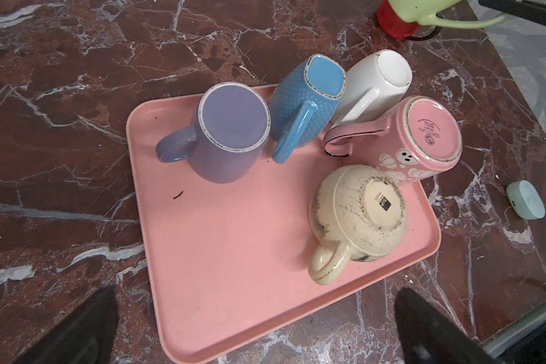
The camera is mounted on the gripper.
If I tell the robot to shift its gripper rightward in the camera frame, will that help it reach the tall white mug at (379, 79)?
yes

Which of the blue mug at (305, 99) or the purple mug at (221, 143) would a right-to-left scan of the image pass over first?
the blue mug

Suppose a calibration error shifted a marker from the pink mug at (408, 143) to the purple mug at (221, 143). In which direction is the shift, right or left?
left

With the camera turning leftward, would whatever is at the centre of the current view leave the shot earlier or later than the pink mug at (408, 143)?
later

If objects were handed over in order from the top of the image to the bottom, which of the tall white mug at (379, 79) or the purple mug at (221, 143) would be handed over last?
the purple mug

